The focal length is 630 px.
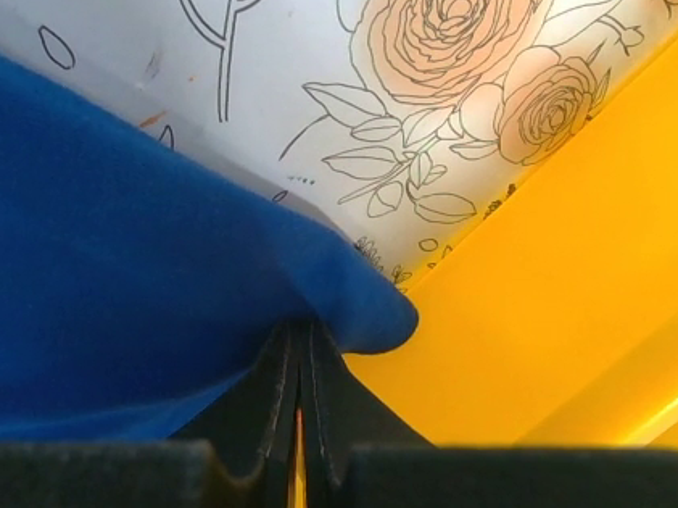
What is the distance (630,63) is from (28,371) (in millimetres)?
144

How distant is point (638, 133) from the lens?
137 mm

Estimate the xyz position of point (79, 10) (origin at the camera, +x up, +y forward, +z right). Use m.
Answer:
(0.033, 0.084, -0.035)

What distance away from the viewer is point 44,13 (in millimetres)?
82

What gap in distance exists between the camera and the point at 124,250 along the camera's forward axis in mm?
110

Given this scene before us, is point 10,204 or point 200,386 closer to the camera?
point 10,204

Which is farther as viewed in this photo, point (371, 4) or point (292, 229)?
point (292, 229)

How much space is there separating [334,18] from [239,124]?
0.077 ft

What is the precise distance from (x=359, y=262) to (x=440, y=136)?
3.2 centimetres

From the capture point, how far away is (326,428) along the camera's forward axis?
8.2 centimetres

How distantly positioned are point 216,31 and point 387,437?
64 millimetres

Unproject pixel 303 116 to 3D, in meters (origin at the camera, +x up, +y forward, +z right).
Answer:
(0.025, 0.113, -0.006)

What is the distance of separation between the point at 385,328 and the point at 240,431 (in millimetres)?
74

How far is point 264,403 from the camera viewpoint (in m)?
0.091

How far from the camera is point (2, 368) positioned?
11.5 centimetres

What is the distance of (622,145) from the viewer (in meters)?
0.139

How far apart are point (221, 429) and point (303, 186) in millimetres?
57

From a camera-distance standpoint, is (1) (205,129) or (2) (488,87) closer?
(1) (205,129)

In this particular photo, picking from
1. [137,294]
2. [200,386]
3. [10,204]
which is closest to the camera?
[10,204]

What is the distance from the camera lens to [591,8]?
0.128 meters

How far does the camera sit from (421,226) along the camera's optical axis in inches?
5.92

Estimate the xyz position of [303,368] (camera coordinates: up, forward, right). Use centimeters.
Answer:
(-2.0, 10.9, -0.6)

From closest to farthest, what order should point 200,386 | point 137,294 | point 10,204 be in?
point 10,204, point 137,294, point 200,386
